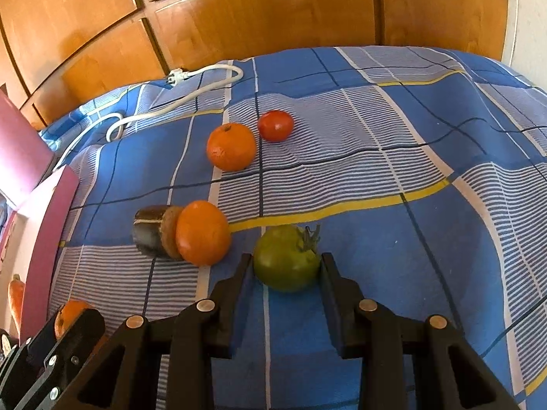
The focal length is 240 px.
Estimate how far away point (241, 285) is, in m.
0.091
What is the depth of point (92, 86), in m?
0.326
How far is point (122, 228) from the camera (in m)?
0.166
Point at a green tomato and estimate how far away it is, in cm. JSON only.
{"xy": [286, 258], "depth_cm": 10.3}
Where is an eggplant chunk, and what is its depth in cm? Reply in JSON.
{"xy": [151, 229], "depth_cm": 12.1}
